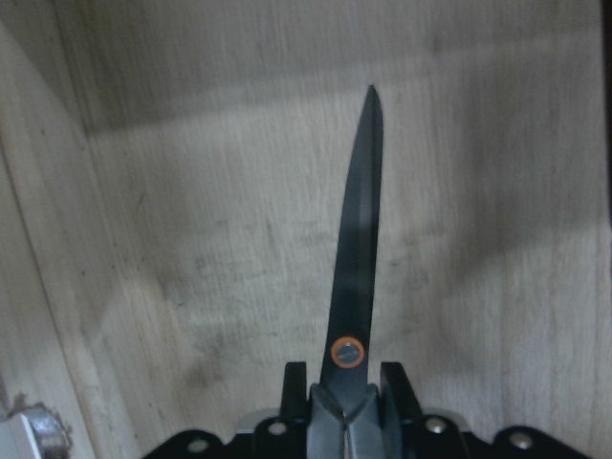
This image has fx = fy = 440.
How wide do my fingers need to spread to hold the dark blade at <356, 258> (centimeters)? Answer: 1.2 cm
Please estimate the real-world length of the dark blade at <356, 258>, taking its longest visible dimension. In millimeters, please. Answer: 106 mm
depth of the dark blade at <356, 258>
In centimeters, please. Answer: 14.0 cm
